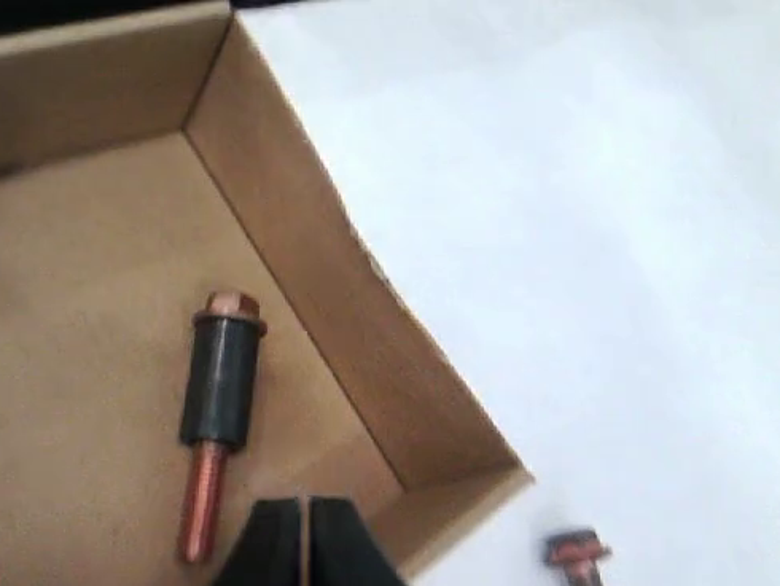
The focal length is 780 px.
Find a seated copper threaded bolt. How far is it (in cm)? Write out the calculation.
Location: (228, 325)
Edges: (201, 561), (233, 292)
Size in pixels = √((233 − 201)² + (561 − 292)²) = 271 px
Physical size ≈ 7.4 cm
Depth = focal length × physical size / size in pixels = 780 × 7.4 / 271 = 21.3 cm
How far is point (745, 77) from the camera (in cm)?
41.5
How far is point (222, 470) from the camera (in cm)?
21.2
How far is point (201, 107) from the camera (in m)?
0.23
